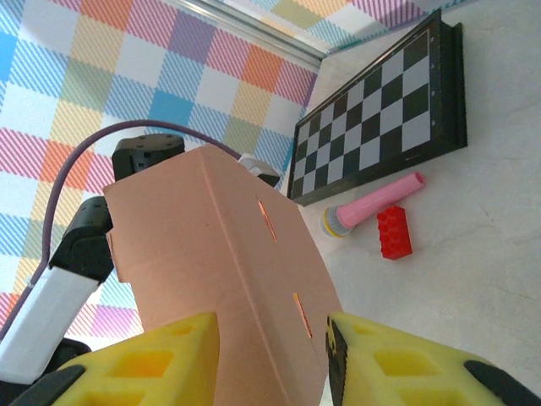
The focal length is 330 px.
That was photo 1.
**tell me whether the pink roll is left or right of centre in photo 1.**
Right

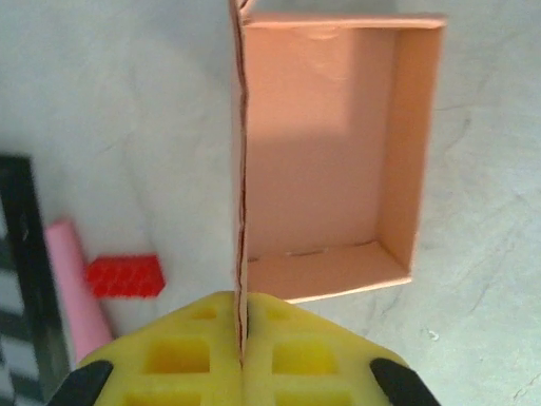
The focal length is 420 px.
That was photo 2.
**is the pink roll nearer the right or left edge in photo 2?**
Left

